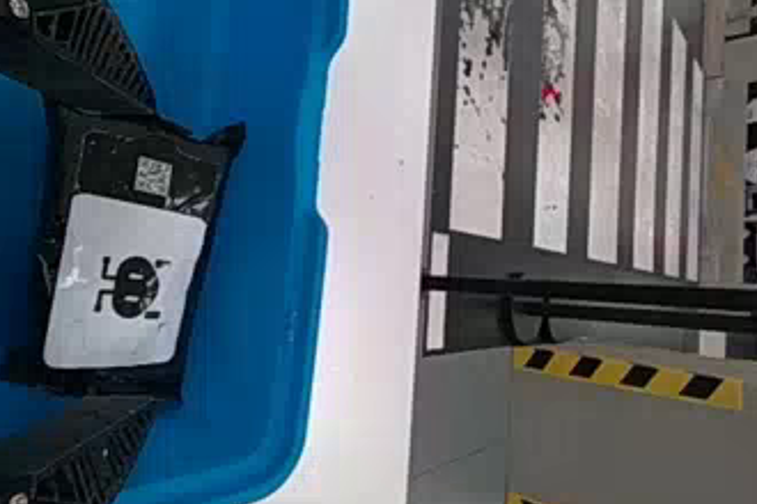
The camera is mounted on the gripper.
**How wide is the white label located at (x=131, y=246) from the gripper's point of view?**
The white label located at (x=131, y=246): about 5.1 cm.

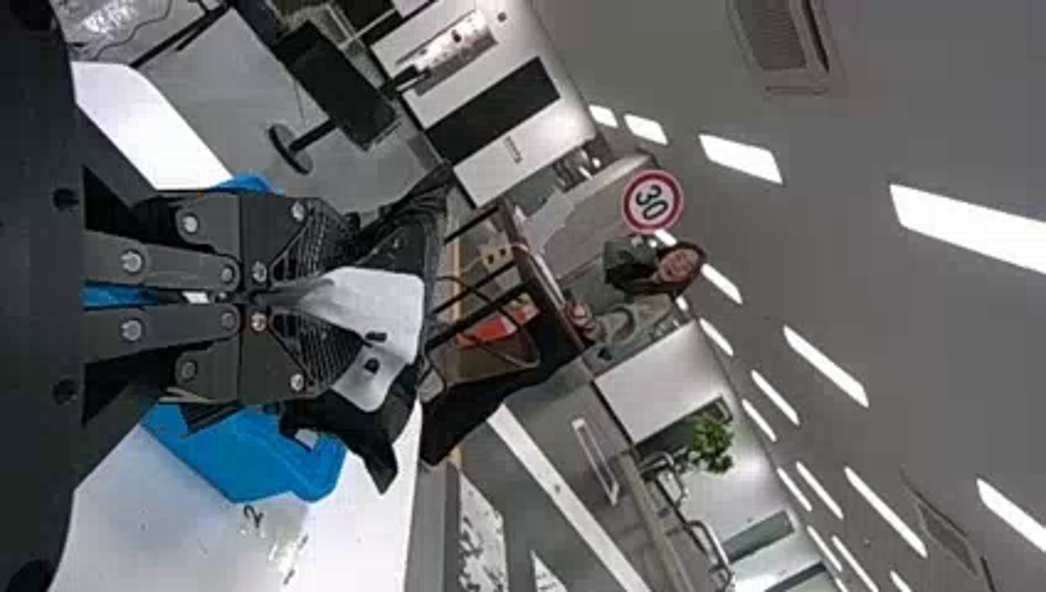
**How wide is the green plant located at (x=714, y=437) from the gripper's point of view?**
The green plant located at (x=714, y=437): about 54.3 cm.

